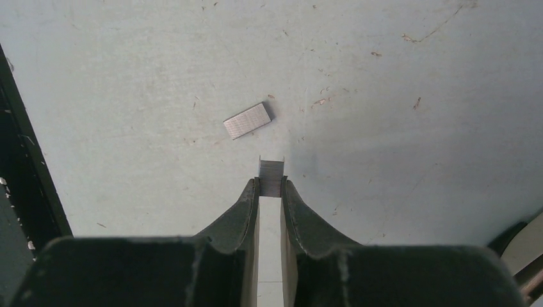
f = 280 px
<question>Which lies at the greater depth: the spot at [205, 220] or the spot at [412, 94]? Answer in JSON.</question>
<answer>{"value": "spot at [205, 220]"}</answer>
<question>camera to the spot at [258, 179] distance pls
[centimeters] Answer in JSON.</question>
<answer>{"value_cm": 14.0}</answer>
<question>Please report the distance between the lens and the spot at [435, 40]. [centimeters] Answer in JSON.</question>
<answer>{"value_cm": 14.7}</answer>
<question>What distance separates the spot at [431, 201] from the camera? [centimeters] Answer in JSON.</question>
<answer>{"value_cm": 17.6}</answer>
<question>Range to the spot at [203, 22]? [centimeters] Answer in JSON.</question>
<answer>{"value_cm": 15.3}</answer>
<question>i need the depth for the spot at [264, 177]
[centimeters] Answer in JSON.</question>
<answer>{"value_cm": 14.4}</answer>
